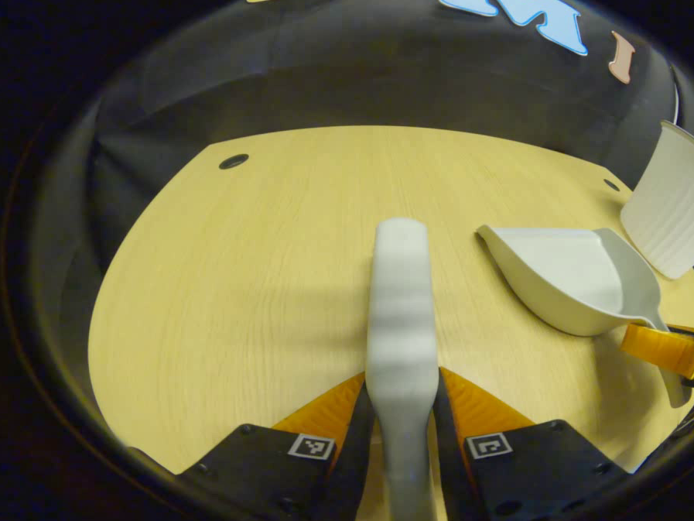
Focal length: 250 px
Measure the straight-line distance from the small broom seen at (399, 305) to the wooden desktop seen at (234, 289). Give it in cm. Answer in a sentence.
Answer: They're about 18 cm apart.
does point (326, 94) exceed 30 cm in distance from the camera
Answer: yep
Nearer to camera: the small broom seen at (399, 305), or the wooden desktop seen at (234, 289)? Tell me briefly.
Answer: the small broom
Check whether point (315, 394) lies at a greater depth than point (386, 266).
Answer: yep
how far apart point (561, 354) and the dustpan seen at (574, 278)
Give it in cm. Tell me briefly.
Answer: Estimated: 10 cm.
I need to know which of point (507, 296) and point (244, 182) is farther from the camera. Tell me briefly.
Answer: Point (244, 182).
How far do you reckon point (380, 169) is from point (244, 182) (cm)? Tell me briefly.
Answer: ~22 cm
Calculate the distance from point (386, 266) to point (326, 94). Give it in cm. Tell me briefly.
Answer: approx 46 cm
